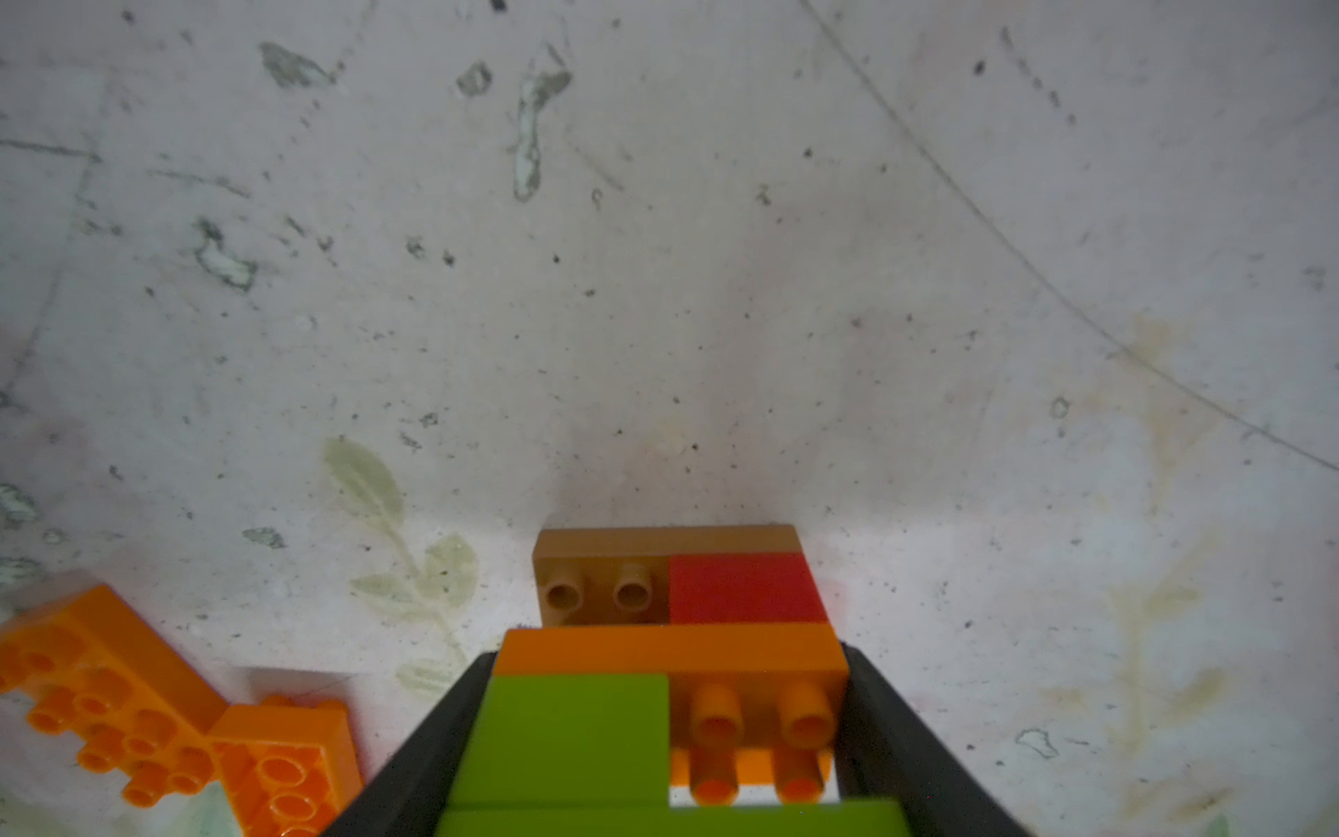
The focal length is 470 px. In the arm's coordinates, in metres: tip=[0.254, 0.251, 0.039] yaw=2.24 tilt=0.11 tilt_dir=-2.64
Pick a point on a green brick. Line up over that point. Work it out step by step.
Green brick: at (569, 736)
Where the gripper would land: (666, 677)
Error right in the image ≈ -0.016 m
Error up in the image ≈ 0.011 m (measured in the arm's xy plane; from this camera angle, the point appears below the landing spot)
Image right, in the arm's axes = (cos(yaw), sin(yaw)) = (cos(2.24), sin(2.24)) = (-0.620, 0.784)
Image up, in the arm's axes = (-sin(yaw), cos(yaw)) = (-0.784, -0.620)
Move = error right × image right + error up × image up = -0.016 × (-0.620, 0.784) + 0.011 × (-0.784, -0.620) = (0.001, -0.019) m
New position = tip + move = (0.254, 0.251) + (0.001, -0.019) = (0.255, 0.232) m
Distance to move = √(0.001² + (-0.019)²) = 0.019 m
Lined up to begin with (within 0.02 m)? 0.019 < 0.02, so yes
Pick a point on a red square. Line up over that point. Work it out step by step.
Red square: at (722, 588)
Where the gripper would land: (666, 677)
Error right in the image ≈ 0.013 m
Error up in the image ≈ 0.010 m
Image right, in the arm's axes = (cos(yaw), sin(yaw)) = (cos(2.24), sin(2.24)) = (-0.620, 0.784)
Image up, in the arm's axes = (-sin(yaw), cos(yaw)) = (-0.784, -0.620)
Move = error right × image right + error up × image up = 0.013 × (-0.620, 0.784) + 0.010 × (-0.784, -0.620) = (-0.016, 0.004) m
New position = tip + move = (0.254, 0.251) + (-0.016, 0.004) = (0.238, 0.255) m
Distance to move = √((-0.016)² + 0.004²) = 0.016 m
Lined up to begin with (within 0.02 m)? 0.016 < 0.02, so yes
